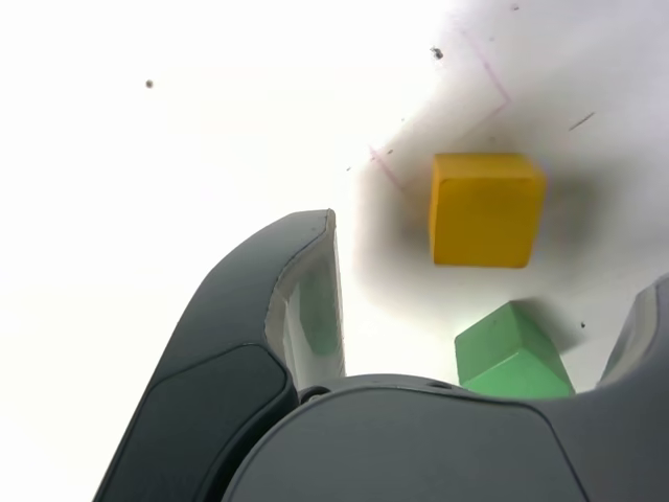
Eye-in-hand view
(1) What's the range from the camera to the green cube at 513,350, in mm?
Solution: About 197 mm.
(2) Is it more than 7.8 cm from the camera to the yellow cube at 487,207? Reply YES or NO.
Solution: YES.
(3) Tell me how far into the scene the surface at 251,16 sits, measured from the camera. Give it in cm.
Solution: About 18.2 cm.
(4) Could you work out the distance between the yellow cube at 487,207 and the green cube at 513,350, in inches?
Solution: About 3.1 in.
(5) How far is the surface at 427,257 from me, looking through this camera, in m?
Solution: About 0.222 m.
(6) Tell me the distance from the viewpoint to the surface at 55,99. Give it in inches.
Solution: About 8.6 in.
